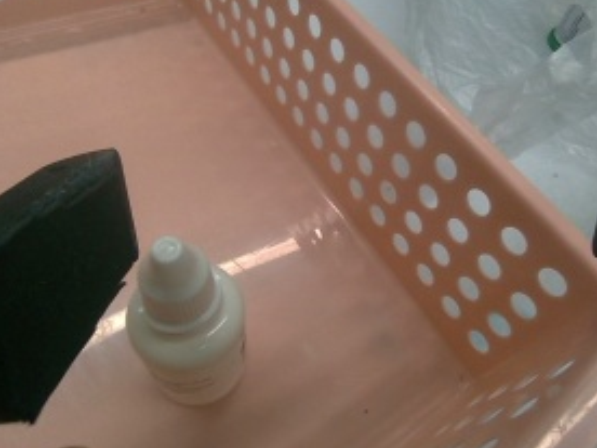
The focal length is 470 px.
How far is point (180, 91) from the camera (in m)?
0.235
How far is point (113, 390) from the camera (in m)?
0.156
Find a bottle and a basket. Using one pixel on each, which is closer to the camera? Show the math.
Bottle: at (184, 327), depth ≈ 11.0 cm
Basket: at (487, 260), depth ≈ 14.6 cm
Depths: 11.0 < 14.6
Closer: bottle
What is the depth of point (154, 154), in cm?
21.1
